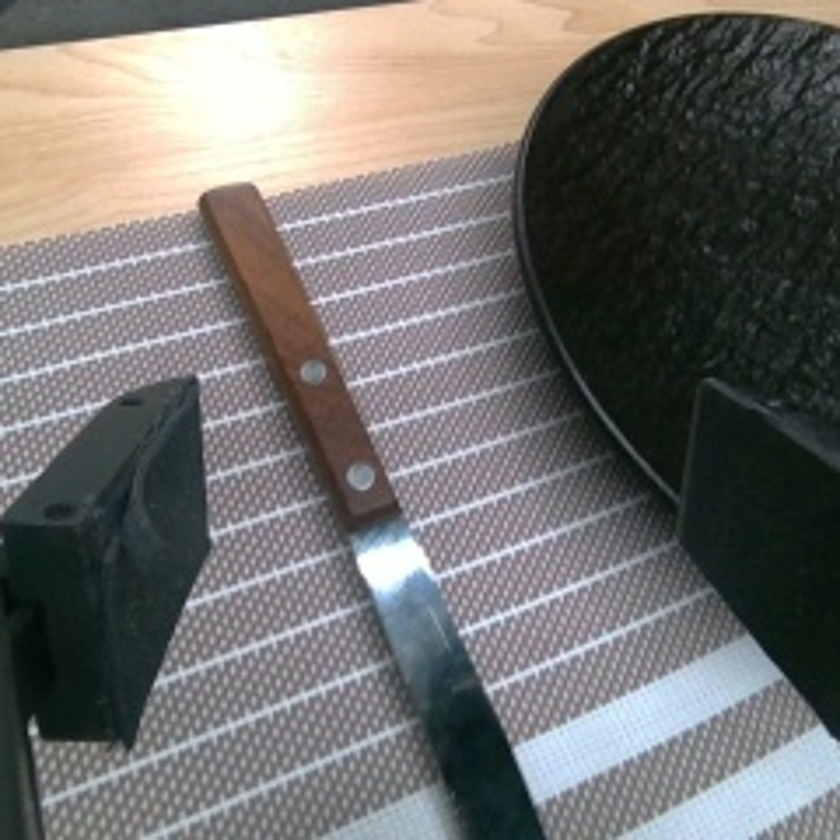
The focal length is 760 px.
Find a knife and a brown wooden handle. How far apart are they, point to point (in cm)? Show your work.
Knife: at (453, 705), depth ≈ 14.9 cm
Brown wooden handle: at (236, 215), depth ≈ 19.3 cm
Gap across the image ≈ 11.9 cm
Depth gap = 19.3 - 14.9 = 4.4 cm
Straight-line distance = √(gap across the image² + depth gap²) = √(11.9² + 4.4²) = 12.7 cm
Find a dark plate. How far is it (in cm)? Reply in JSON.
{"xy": [813, 225], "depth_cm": 22.4}
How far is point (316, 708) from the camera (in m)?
0.152
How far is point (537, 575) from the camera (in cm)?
17.1
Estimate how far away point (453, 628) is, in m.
0.156
